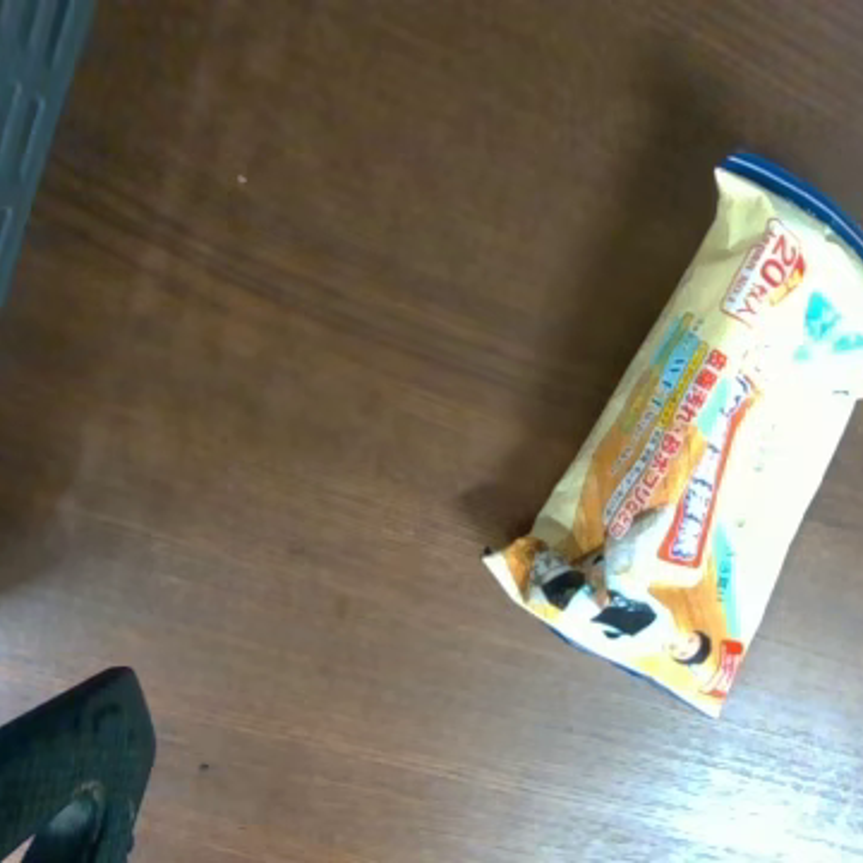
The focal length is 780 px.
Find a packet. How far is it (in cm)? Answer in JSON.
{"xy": [648, 554], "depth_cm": 29.5}
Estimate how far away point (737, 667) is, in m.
0.337
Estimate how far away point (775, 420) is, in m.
0.332
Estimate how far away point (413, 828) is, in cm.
35.9
